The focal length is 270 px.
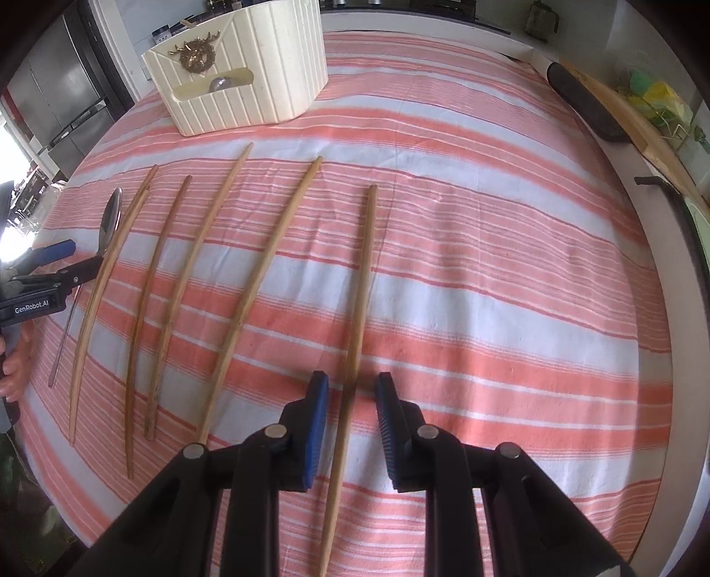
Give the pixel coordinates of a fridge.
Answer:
[58,88]

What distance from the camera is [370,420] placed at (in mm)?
118

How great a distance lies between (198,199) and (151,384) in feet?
0.45

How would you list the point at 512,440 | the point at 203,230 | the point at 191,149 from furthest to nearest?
the point at 191,149 → the point at 203,230 → the point at 512,440

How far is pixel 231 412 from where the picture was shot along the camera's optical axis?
122 mm

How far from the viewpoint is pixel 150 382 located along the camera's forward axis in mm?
128

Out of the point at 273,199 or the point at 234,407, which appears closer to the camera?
the point at 234,407

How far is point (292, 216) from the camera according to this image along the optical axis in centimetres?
16.1

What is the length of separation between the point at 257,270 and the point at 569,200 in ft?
0.80

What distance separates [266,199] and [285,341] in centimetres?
10.0

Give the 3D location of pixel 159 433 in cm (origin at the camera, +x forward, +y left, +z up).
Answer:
(11.7, 11.1, -7.3)

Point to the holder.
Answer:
(239, 67)

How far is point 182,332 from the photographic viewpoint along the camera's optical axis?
0.14 meters

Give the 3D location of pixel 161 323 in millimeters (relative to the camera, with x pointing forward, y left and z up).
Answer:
(141, 118, -10)

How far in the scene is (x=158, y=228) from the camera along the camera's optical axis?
17.0 centimetres

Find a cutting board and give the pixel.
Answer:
(638, 120)

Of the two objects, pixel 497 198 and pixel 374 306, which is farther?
pixel 497 198

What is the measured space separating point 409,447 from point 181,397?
123 mm

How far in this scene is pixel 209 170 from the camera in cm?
18.7

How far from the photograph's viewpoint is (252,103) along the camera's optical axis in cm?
18.3
